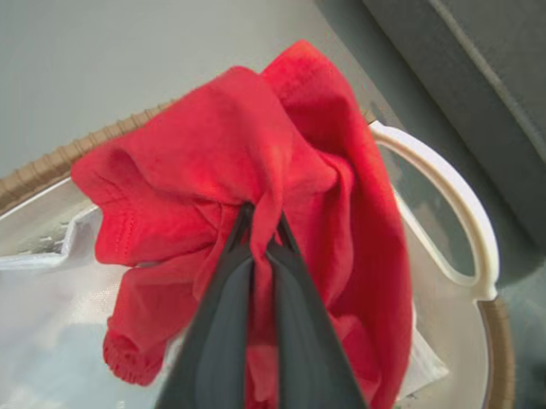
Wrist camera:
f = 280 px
how far away is point (129, 304) from the camera in this shot
I need it in meters.
0.130
Need depth of point (20, 199) from the camera. I need it in meters.
0.109
depth check: point (120, 100) vs point (40, 202), which is farther
point (120, 100)
I'd like to know the distance between point (129, 304) and point (432, 228). I need it in meters.
0.338
What is the direct line distance between point (20, 199) and point (120, 100) in meters?
0.183
Checking: how far is point (119, 105) from point (542, 245) in meters?
0.482
what depth is point (119, 105) at
I need it in meters.
0.255
